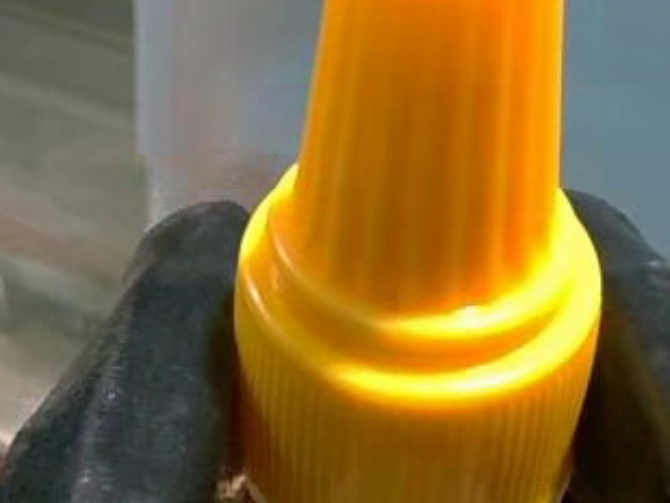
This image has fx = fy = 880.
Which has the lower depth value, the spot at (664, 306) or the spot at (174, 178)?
The spot at (664, 306).
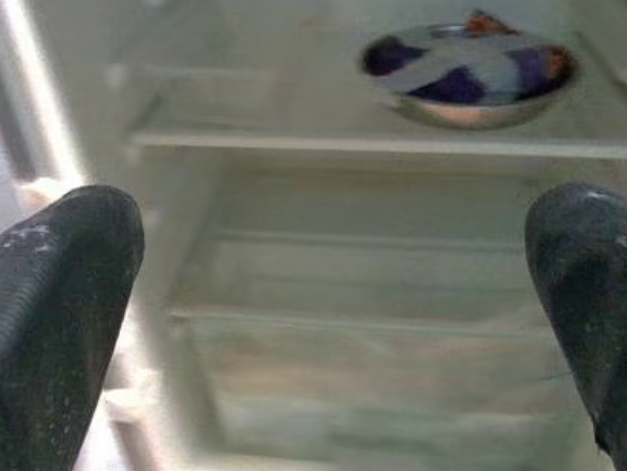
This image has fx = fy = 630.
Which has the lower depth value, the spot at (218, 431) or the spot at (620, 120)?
The spot at (620, 120).
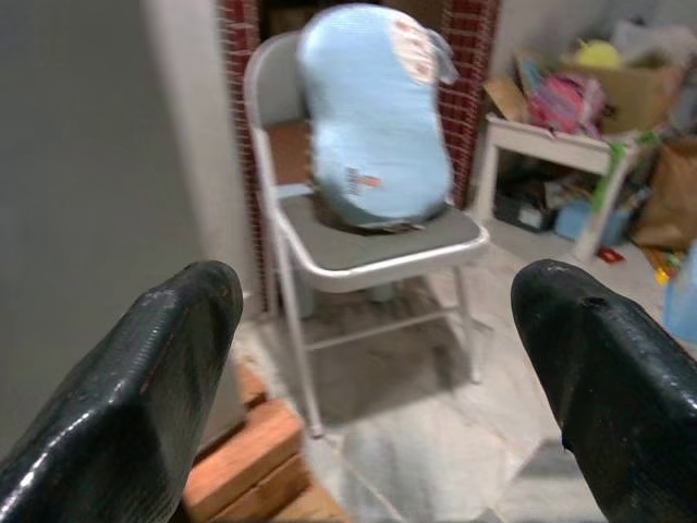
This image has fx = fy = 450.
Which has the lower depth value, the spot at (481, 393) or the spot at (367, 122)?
The spot at (367, 122).
